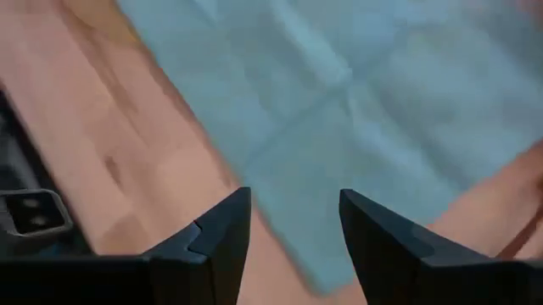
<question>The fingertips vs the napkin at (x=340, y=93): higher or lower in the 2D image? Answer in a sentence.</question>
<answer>The fingertips are lower in the 2D image.</answer>
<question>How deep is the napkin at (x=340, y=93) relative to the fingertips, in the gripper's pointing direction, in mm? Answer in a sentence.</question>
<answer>Looking down the gripper's axis, the fingertips are behind the napkin at (x=340, y=93) by 110 millimetres.</answer>
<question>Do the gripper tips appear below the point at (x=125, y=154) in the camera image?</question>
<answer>Yes.</answer>
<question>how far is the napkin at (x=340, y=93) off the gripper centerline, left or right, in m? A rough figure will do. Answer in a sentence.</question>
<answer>Centering the tool tip on the napkin at (x=340, y=93) calls for a sideways translation of 0.04 metres right.</answer>
